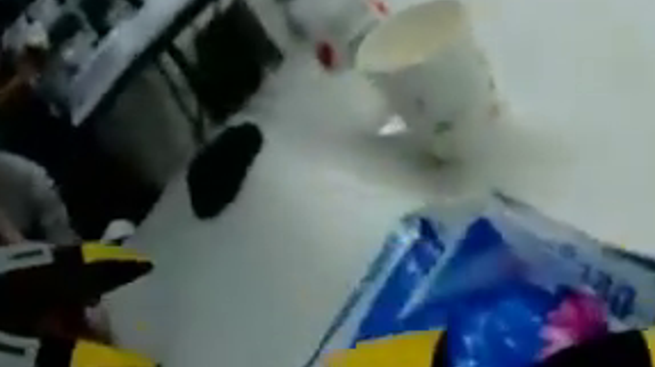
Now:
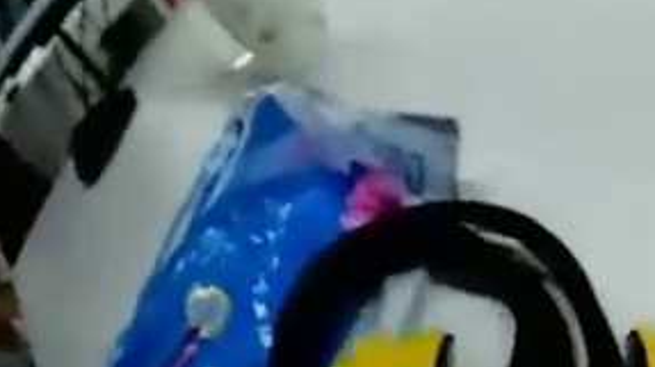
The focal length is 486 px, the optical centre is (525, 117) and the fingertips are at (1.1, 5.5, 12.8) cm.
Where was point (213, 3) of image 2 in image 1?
[390, 88]
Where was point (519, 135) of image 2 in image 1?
out of view
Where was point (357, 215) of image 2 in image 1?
[559, 332]
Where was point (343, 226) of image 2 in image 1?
[546, 343]
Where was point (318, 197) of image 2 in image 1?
[517, 308]
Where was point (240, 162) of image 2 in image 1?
[442, 274]
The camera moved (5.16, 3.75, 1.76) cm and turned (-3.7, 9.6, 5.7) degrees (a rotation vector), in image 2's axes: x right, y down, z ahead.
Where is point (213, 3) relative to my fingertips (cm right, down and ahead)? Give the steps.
In image 1: (390, 88)
Lens distortion: too large to triangulate
Estimated depth ≈ 21.0 cm
Right of the camera ≈ -16.3 cm
Down from the camera ≈ -6.0 cm
From the fingertips = (right, down, depth) - fingertips = (-16.3, -6.0, 21.0) - (1.1, 5.5, 12.8) = (-17.4, -11.5, 8.2) cm
Between the fingers? no
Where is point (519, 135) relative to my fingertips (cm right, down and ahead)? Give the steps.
In image 1: out of view, so can't triangulate
Estimated depth ≈ 18.5 cm
Right of the camera = (x - centre x) · depth / focal length = (519 - 525) · 18.5 / 486 = -0.2 cm
Down from the camera = (y - centre y) · depth / focal length = (135 - 117) · 18.5 / 486 = 0.7 cm
From the fingertips = (right, down, depth) - fingertips = (-0.2, 0.7, 18.5) - (1.1, 5.5, 12.8) = (-1.3, -4.8, 5.7) cm
Between the fingers? no
